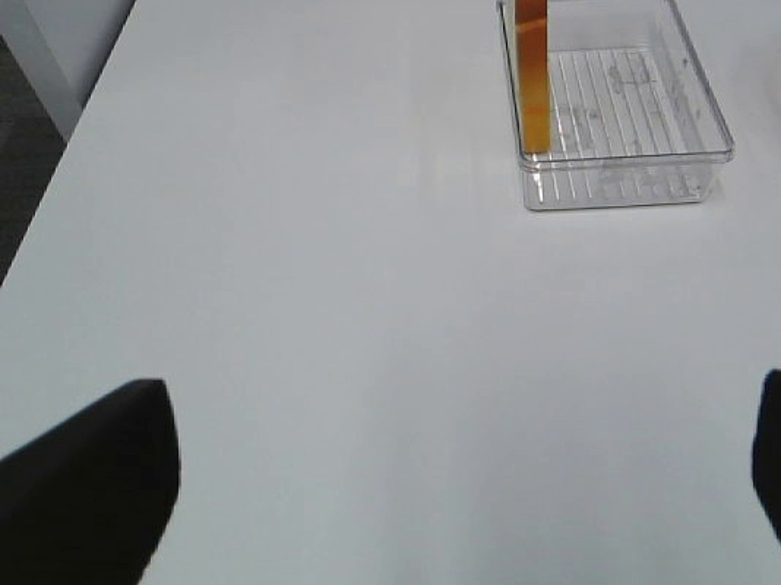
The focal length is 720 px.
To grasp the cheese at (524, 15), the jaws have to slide right.
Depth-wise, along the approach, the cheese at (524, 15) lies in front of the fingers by 35.6cm.
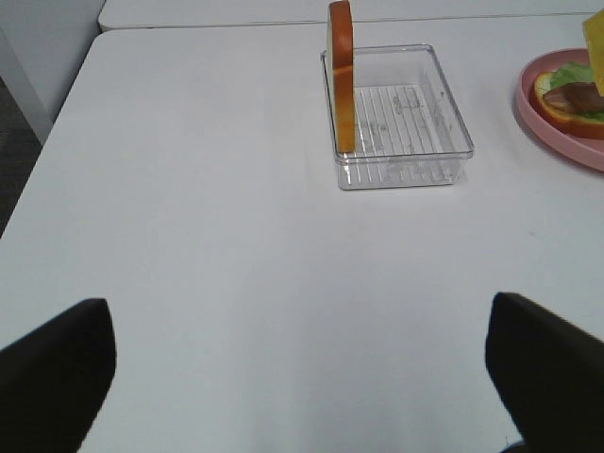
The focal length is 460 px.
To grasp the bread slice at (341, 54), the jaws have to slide right.
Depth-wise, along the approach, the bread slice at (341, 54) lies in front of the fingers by 35.6cm.
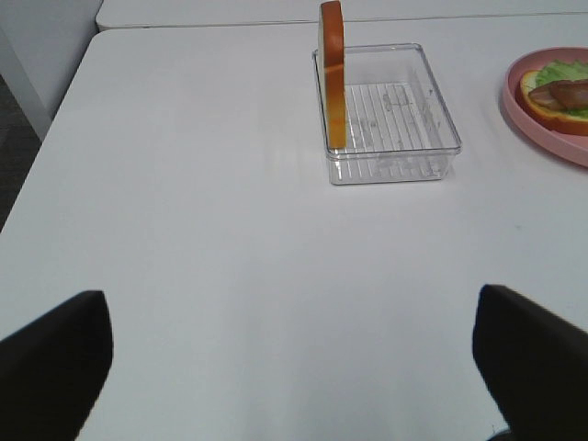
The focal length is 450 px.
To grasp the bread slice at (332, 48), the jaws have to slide right.
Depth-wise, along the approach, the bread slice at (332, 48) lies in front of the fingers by 35.6cm.
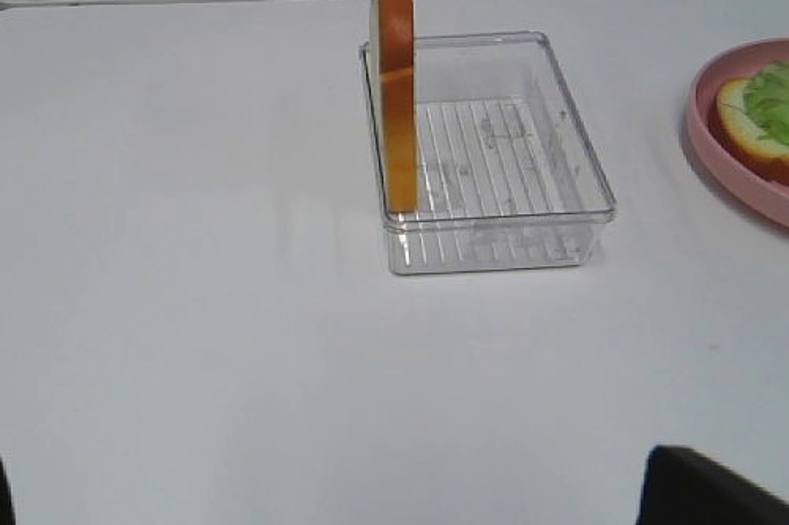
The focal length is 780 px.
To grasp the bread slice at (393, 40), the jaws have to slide right.
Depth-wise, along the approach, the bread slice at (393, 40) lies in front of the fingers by 35.6cm.
